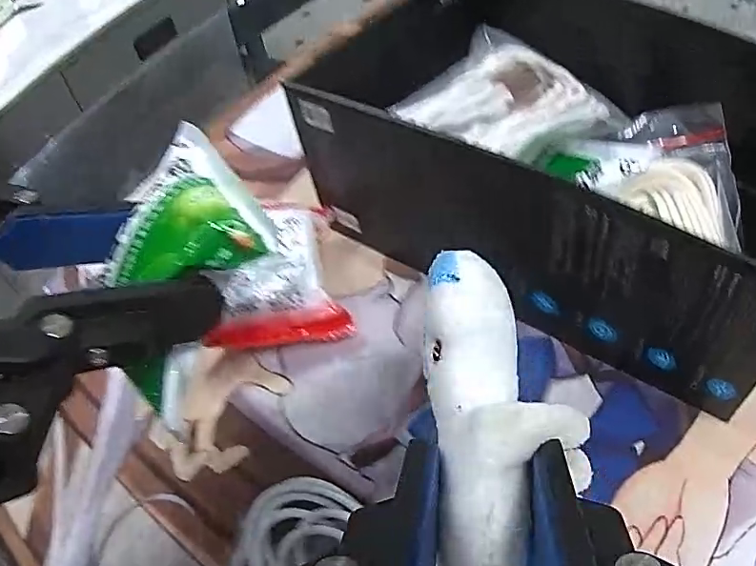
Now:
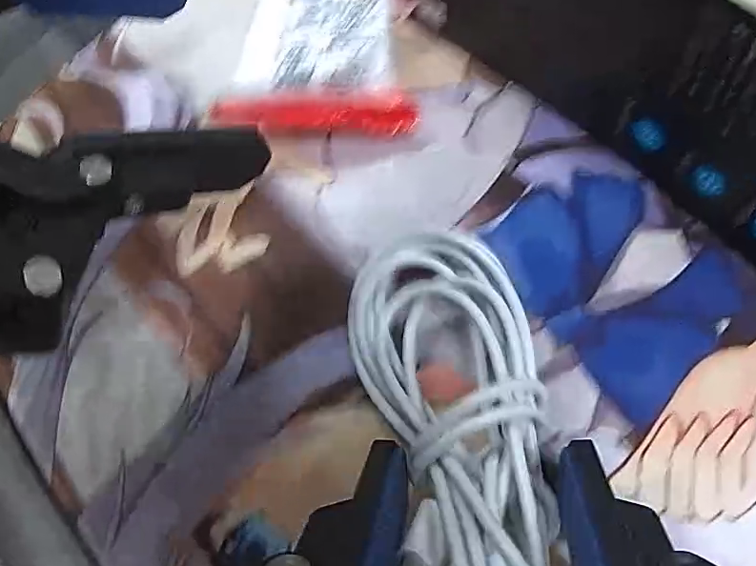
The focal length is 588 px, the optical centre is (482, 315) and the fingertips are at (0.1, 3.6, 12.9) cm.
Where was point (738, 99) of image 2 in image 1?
[606, 266]
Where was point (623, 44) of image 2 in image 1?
[505, 237]
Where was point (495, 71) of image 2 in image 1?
[408, 267]
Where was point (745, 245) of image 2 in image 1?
[647, 373]
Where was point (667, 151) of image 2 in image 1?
[563, 313]
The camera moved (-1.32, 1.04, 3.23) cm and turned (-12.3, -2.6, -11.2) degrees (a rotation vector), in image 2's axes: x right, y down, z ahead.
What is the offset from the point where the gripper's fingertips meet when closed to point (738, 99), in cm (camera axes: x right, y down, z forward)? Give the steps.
Match in image 1: (606, 266)
Lens distortion: too large to triangulate
Estimated depth ≈ 12.1 cm
Right of the camera ≈ 6.0 cm
Down from the camera ≈ -5.0 cm
From the fingertips = (right, down, depth) - fingertips = (6.0, -5.0, 12.1) - (0.1, 3.6, 12.9) = (5.9, -8.6, -0.8) cm
Is that point where the fingertips would close? no
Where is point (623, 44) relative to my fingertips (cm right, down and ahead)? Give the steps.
Match in image 1: (505, 237)
Lens distortion: too large to triangulate
Estimated depth ≈ 13.4 cm
Right of the camera ≈ 3.6 cm
Down from the camera ≈ -6.9 cm
From the fingertips = (right, down, depth) - fingertips = (3.6, -6.9, 13.4) - (0.1, 3.6, 12.9) = (3.5, -10.5, 0.5) cm
Is that point where the fingertips would close? no
